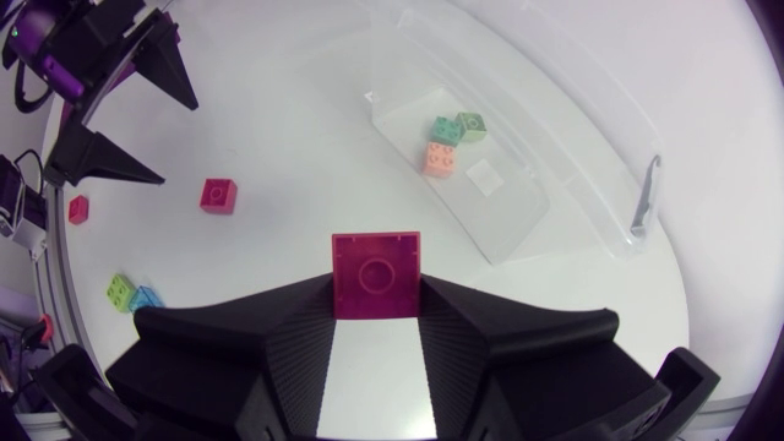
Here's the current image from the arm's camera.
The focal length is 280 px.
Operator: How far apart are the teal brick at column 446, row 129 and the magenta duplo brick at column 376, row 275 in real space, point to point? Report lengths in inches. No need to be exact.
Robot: 10 inches
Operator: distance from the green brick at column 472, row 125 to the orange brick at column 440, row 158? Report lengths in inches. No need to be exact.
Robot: 3 inches
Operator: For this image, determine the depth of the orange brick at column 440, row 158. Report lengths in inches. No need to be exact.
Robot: 12 inches
